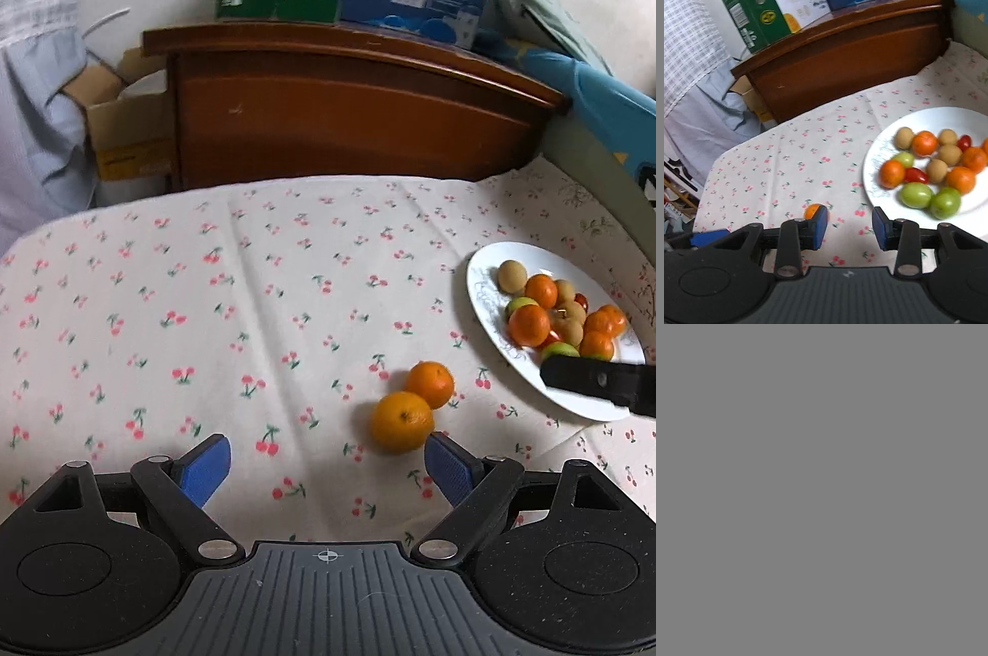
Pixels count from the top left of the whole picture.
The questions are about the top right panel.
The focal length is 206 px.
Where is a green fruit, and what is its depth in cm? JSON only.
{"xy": [914, 195], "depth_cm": 19.4}
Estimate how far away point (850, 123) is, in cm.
34.8
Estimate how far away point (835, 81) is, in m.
0.417
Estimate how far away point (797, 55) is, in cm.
37.1
